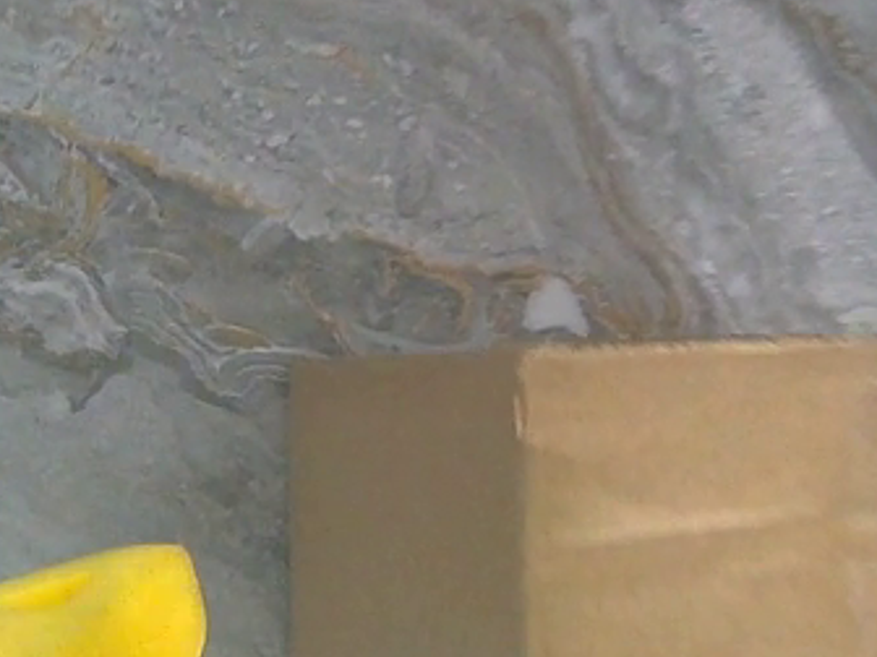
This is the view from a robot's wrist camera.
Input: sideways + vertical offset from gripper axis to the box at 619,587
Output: It's 0.2 cm to the right and 3.1 cm down in the gripper's frame.
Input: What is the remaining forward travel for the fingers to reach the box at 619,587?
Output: Approx. 3.1 cm.
